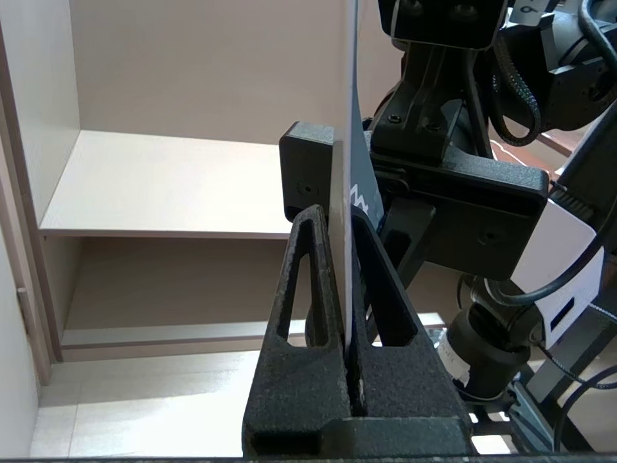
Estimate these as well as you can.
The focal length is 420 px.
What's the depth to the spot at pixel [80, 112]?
Approximately 1125 millimeters.
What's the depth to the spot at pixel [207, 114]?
Approximately 1228 millimeters.
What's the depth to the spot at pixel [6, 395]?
Approximately 694 millimeters.
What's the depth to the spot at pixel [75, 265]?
Approximately 1110 millimeters.
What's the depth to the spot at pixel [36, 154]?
Approximately 759 millimeters.
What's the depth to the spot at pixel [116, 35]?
Approximately 1050 millimeters.
